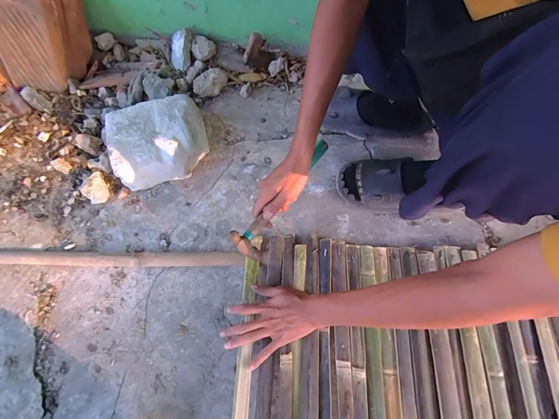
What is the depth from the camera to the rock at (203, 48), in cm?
76.6
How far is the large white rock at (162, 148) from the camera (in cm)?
67.0
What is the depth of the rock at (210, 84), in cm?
76.1
